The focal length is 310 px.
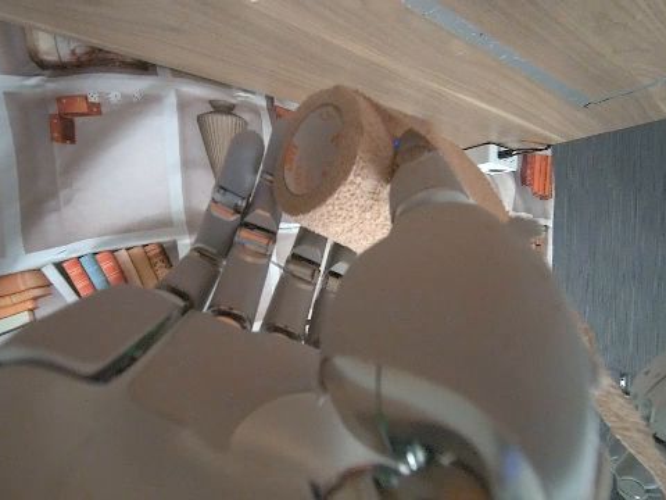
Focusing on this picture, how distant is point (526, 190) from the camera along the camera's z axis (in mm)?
994

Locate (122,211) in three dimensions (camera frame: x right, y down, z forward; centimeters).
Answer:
(-29.4, -4.9, 40.8)

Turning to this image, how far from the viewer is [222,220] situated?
0.375 ft

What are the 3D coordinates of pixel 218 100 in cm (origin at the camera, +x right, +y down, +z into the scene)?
(-17.7, -21.0, 46.6)

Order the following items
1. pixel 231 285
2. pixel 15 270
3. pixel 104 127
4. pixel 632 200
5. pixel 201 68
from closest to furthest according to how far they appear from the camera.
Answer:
pixel 231 285, pixel 15 270, pixel 104 127, pixel 201 68, pixel 632 200

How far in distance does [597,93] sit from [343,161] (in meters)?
0.68

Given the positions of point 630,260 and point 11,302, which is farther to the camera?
point 630,260

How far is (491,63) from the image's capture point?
459 mm

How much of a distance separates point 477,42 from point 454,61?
0.04 metres

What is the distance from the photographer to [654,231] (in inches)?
61.64

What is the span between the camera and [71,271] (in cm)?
37.8

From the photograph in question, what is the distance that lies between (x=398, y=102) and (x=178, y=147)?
1.240ft

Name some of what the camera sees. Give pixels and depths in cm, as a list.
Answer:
- tan roll (335,167): 10.9 cm

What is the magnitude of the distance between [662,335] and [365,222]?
6.833ft

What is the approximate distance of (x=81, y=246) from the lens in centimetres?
38.1

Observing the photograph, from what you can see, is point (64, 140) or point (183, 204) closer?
point (64, 140)

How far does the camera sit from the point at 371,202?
110 mm

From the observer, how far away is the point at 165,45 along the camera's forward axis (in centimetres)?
38.2
